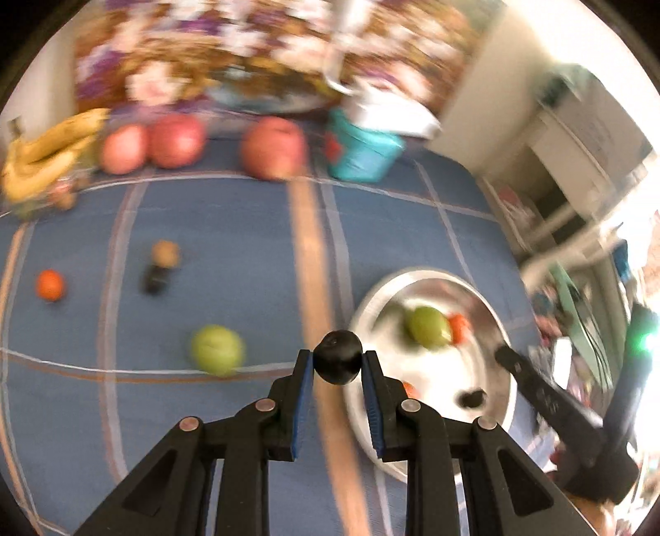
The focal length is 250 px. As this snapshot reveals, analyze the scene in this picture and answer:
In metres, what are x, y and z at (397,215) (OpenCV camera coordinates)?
(0.088, -0.101, 0.330)

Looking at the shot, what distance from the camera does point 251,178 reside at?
27.5 centimetres

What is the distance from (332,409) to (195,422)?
16.5cm

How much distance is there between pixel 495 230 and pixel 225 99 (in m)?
0.526

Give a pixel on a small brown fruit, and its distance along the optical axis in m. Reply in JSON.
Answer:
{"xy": [165, 252], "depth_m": 0.192}

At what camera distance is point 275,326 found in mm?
220

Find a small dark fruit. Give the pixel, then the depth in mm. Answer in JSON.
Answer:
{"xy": [156, 280], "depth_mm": 183}

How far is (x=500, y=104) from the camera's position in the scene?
337mm

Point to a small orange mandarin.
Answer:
(50, 285)

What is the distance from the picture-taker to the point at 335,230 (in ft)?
0.911

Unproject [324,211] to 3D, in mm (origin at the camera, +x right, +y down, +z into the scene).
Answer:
(-11, -91, 286)

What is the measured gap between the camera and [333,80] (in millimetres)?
196

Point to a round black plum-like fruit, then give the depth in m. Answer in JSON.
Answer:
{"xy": [338, 358], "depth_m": 0.117}

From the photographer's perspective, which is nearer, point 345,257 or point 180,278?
point 180,278

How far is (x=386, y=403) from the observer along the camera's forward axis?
0.077 meters

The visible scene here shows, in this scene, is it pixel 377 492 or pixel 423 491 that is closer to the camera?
pixel 423 491

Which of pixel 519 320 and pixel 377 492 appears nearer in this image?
pixel 377 492

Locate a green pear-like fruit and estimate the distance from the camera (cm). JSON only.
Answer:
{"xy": [217, 349], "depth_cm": 15.5}

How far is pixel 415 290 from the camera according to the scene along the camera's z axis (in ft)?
0.875

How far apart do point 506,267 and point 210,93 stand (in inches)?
21.80

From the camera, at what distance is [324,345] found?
122 millimetres

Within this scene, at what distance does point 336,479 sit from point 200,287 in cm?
21.4
